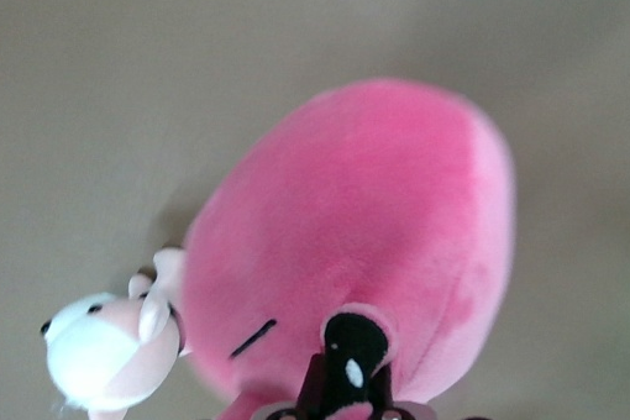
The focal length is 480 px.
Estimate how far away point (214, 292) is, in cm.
18.2
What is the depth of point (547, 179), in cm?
52.6
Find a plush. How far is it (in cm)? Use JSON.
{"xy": [352, 241], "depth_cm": 17.5}
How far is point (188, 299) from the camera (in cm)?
19.3
